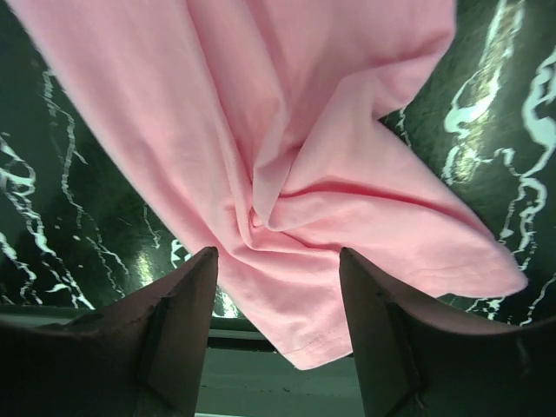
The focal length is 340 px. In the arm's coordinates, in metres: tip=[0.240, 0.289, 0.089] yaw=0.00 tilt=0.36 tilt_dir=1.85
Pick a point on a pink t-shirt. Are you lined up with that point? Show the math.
Pink t-shirt: at (304, 165)
Where the gripper would land: (289, 192)
Gap right in the image ≈ 0.009 m
Gap up in the image ≈ 0.018 m
Image right, in the arm's axes = (cos(yaw), sin(yaw)) = (cos(0.00), sin(0.00)) = (1.000, 0.000)
Image up, in the arm's axes = (-sin(yaw), cos(yaw)) = (0.000, 1.000)
Move = gap right × image right + gap up × image up = 0.009 × (1.000, 0.000) + 0.018 × (0.000, 1.000) = (0.009, 0.018) m
Target = tip + move = (0.240, 0.289) + (0.009, 0.018) = (0.249, 0.307) m
Length of the move = √(0.009² + 0.018²) = 0.02012 m
Lined up (within 0.02 m)? 0.02012 ≥ 0.02, so no
